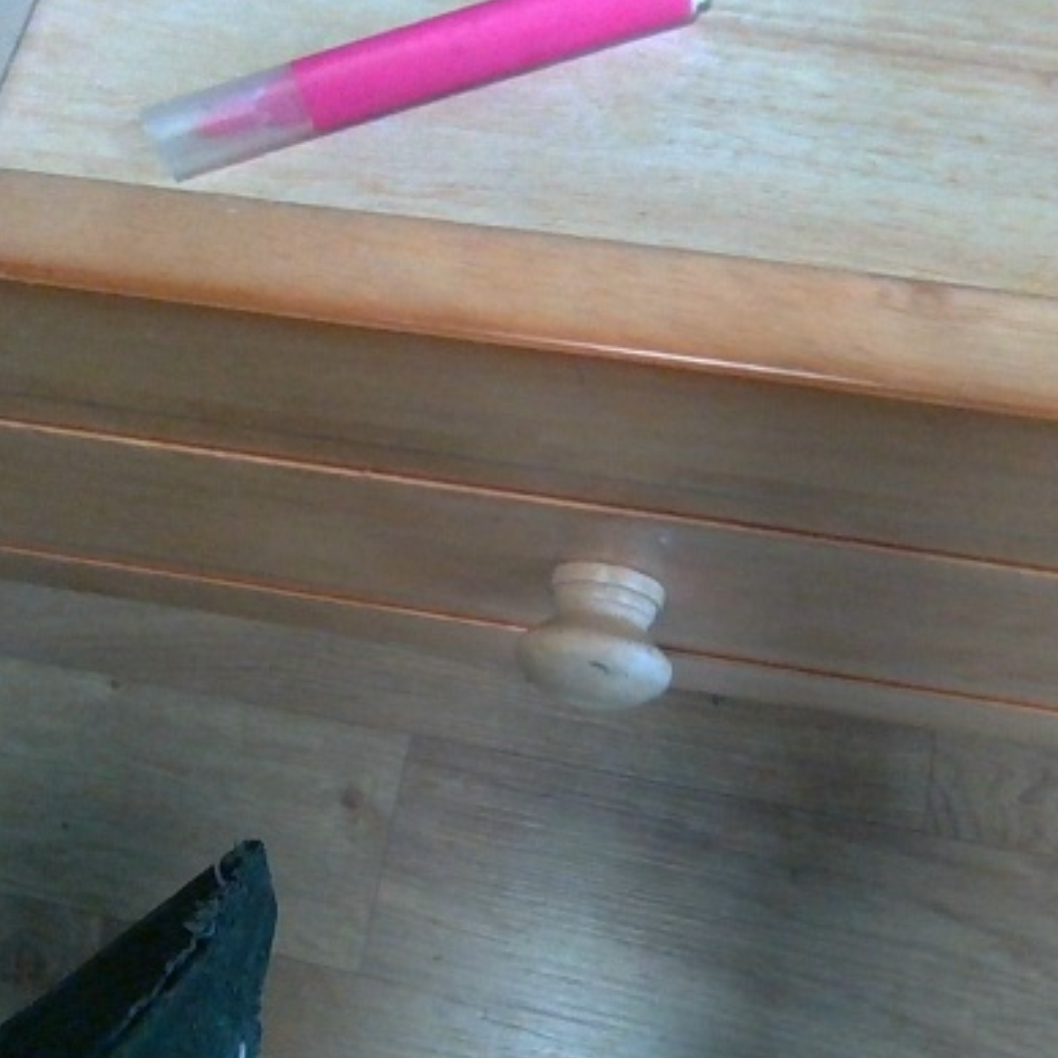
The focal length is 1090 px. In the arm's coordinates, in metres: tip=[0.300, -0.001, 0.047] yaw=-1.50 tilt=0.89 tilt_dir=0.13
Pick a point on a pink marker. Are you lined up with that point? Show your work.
Pink marker: at (548, 23)
Going straight down, the gripper lands at: (676, 1007)
Offset right in the picture ≈ -0.030 m
Offset up in the picture ≈ 0.199 m
Picture right, in the arm's axes = (cos(yaw), sin(yaw)) = (cos(-1.50), sin(-1.50)) = (0.071, -0.997)
Picture up, in the arm's axes = (-sin(yaw), cos(yaw)) = (0.997, 0.071)
Move = offset right · picture right + offset up · picture up = -0.030 · (0.071, -0.997) + 0.199 · (0.997, 0.071) = (0.196, 0.044) m
New position = tip + move = (0.300, -0.001) + (0.196, 0.044) = (0.496, 0.043) m
Distance to move = √(0.196² + 0.044²) = 0.201 m
Lined up (within 0.02 m)? 0.201 ≥ 0.02, so no
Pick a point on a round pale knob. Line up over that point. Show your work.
Round pale knob: at (591, 656)
Going straight down, the gripper lands at: (676, 1007)
Offset right in the picture ≈ -0.014 m
Offset up in the picture ≈ 0.039 m
Picture right, in the arm's axes = (cos(yaw), sin(yaw)) = (cos(-1.50), sin(-1.50)) = (0.071, -0.997)
Picture up, in the arm's axes = (-sin(yaw), cos(yaw)) = (0.997, 0.071)
Move = offset right · picture right + offset up · picture up = -0.014 · (0.071, -0.997) + 0.039 · (0.997, 0.071) = (0.038, 0.017) m
New position = tip + move = (0.300, -0.001) + (0.038, 0.017) = (0.338, 0.016) m
Distance to move = √(0.038² + 0.017²) = 0.042 m
Lined up to begin with (within 0.02 m)? 0.042 ≥ 0.02, so no
